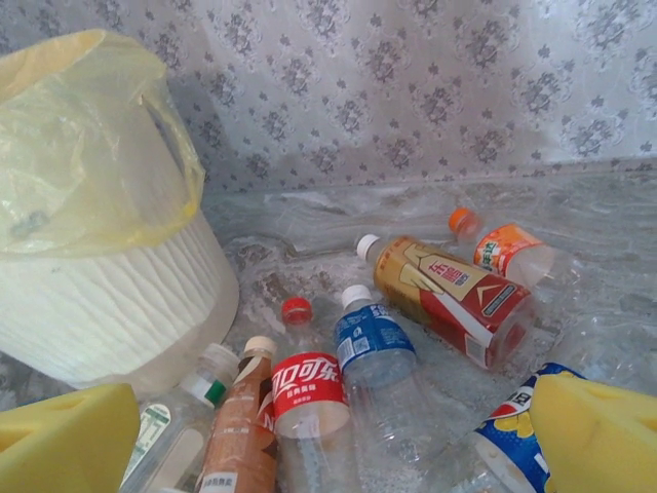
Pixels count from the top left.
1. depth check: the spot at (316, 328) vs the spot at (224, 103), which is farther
the spot at (224, 103)
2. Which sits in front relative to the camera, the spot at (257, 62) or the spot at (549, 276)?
the spot at (549, 276)
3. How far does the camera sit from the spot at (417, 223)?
0.503 metres
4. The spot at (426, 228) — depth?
0.492 metres
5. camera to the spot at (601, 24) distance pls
0.394 metres
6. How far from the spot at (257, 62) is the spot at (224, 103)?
0.090 metres
